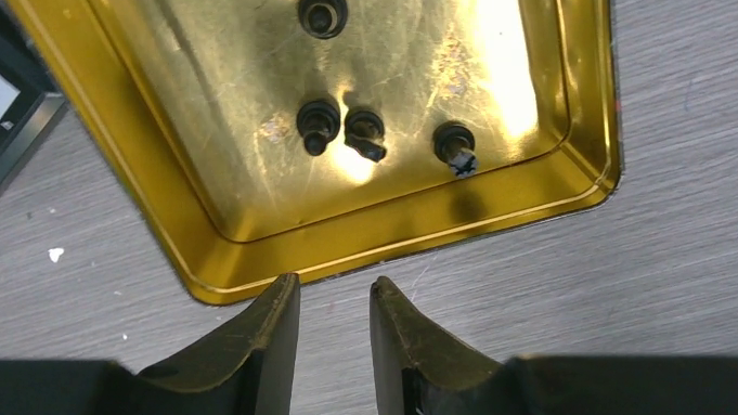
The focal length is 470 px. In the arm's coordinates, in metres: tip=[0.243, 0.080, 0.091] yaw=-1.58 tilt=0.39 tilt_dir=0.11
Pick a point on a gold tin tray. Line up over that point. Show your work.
Gold tin tray: pixel (159, 156)
Going straight down, the gripper lands at: (342, 187)
Gap right in the image: about -0.075 m
Gap up in the image: about 0.021 m
Image right, in the arm's axes = (cos(yaw), sin(yaw)) = (cos(-1.58), sin(-1.58)) = (-0.009, -1.000)
Image up, in the arm's axes = (-sin(yaw), cos(yaw)) = (1.000, -0.009)
Move = gap right * image right + gap up * image up = -0.075 * (-0.009, -1.000) + 0.021 * (1.000, -0.009) = (0.022, 0.075) m
New position = tip + move = (0.243, 0.080) + (0.022, 0.075) = (0.265, 0.155) m
Length of the move = sqrt(0.022^2 + 0.075^2) = 0.078 m
Lined up already (within 0.02 m)? 0.078 >= 0.02, so no
